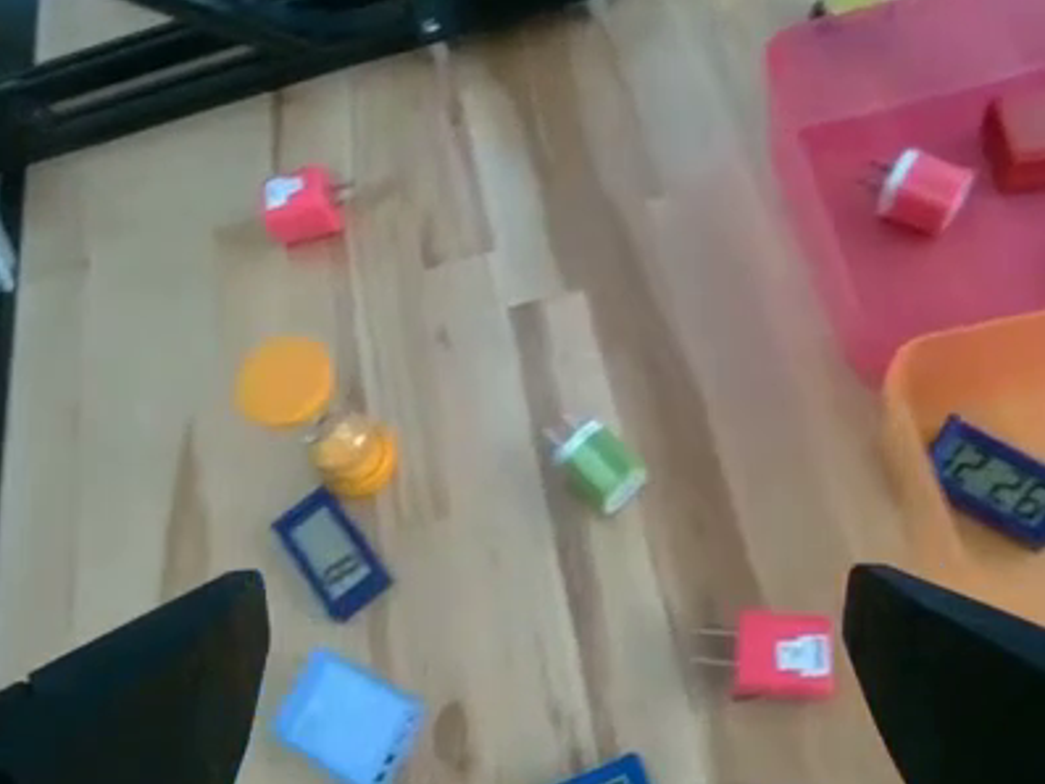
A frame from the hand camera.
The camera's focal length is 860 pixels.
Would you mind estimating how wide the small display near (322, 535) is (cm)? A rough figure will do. 3 cm
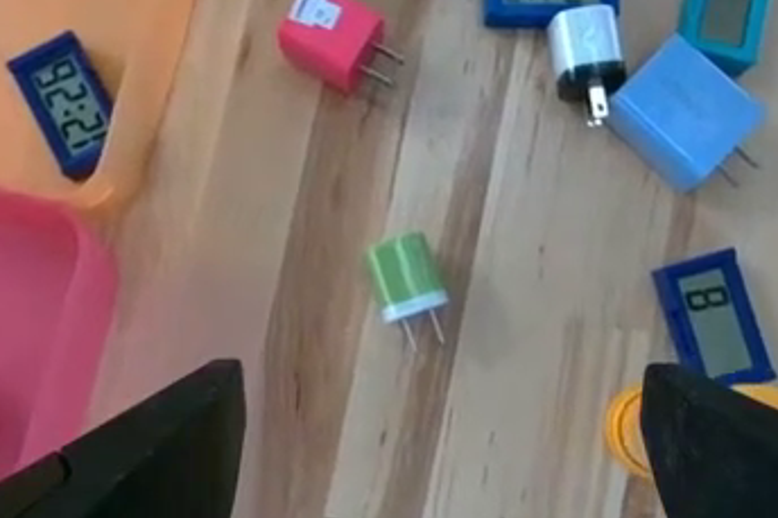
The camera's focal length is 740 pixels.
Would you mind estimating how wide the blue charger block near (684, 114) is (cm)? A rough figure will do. 6 cm
